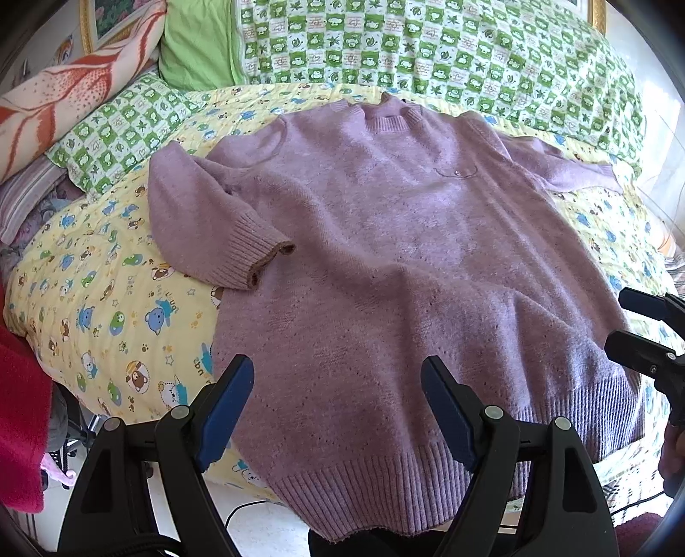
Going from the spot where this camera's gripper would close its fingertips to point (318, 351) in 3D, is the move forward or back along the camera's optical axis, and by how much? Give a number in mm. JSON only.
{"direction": "forward", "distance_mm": 67}

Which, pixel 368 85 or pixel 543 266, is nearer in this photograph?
pixel 543 266

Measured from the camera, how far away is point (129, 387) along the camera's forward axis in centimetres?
18.2

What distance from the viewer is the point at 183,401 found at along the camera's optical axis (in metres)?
0.181

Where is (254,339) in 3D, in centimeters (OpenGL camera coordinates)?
(-6.9, -4.2, -20.9)

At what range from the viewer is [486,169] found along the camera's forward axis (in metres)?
0.344

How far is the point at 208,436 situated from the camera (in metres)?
0.066

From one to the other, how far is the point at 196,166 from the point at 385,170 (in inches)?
10.21

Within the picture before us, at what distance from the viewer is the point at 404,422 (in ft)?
0.533

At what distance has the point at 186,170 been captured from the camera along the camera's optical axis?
0.289m

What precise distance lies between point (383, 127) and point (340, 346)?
389 mm

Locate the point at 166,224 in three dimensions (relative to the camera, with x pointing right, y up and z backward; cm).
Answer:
(-20.6, 7.7, -26.5)

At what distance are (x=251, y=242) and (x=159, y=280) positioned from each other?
12.3 cm

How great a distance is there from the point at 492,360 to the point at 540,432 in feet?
0.410

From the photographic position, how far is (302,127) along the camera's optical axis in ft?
1.290

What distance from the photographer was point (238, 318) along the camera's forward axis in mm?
221

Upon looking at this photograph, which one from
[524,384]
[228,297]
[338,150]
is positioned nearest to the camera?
[524,384]

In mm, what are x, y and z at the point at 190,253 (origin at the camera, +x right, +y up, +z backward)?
(-156, 37, -250)

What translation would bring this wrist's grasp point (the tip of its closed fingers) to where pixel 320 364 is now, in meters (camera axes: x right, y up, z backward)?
(-0.012, -0.022, -0.061)

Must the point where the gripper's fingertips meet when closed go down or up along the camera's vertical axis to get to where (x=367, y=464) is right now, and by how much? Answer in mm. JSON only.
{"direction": "down", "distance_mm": 86}

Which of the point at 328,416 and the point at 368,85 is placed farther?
the point at 368,85

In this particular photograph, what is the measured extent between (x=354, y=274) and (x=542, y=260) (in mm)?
240

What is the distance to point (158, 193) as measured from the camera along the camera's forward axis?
0.901 feet

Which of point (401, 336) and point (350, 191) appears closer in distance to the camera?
point (401, 336)

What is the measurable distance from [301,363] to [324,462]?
7.7 centimetres

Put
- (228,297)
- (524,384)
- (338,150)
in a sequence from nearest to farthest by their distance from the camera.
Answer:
(524,384) < (228,297) < (338,150)

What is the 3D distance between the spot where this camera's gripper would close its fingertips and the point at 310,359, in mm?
70
